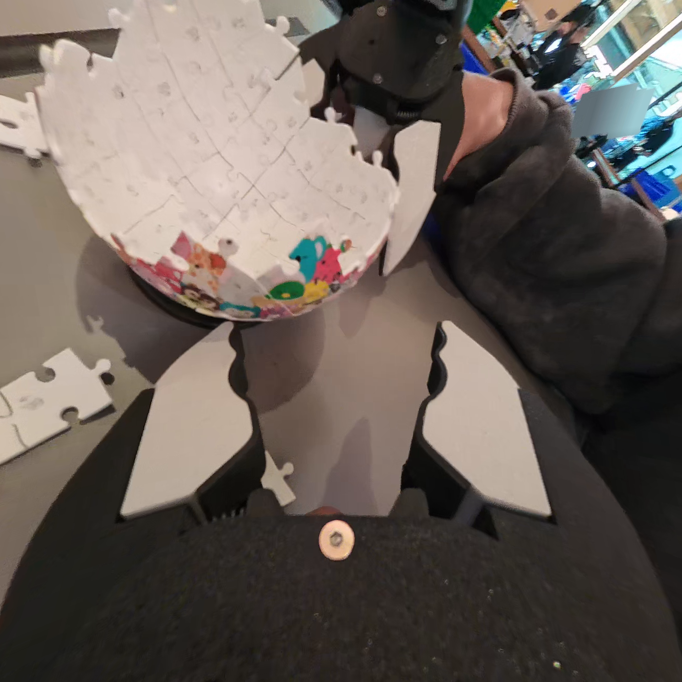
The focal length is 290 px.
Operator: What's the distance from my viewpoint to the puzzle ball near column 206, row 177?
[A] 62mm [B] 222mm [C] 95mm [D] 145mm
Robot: D
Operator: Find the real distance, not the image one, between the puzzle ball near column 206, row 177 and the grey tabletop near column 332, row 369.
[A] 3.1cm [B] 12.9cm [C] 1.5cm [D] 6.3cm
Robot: B
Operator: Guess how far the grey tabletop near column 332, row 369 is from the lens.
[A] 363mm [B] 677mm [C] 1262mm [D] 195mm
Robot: D
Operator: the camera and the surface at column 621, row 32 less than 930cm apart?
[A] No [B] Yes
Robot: B
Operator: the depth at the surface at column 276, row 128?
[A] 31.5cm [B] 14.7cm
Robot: B
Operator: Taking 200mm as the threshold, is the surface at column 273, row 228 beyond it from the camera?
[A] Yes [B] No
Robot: B
